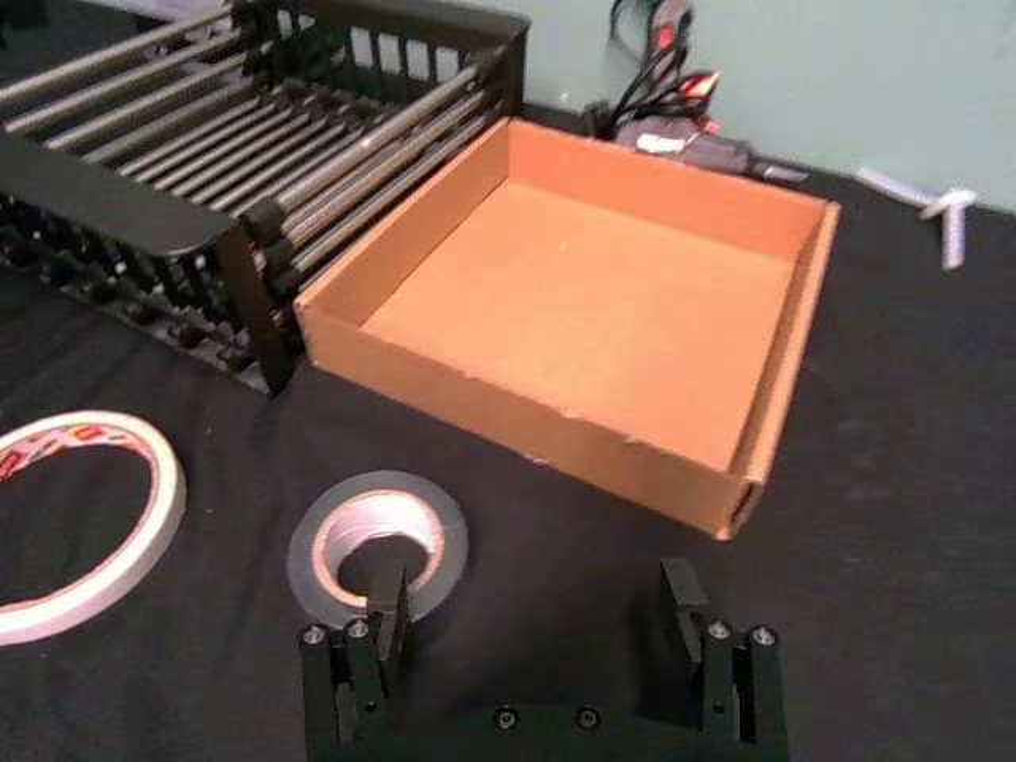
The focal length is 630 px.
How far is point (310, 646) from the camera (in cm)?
15.2
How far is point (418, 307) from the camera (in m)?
0.324
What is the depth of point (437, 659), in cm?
20.7
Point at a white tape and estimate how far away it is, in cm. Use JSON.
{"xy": [138, 432], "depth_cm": 25.5}
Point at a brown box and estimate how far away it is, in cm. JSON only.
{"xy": [594, 305], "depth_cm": 32.8}
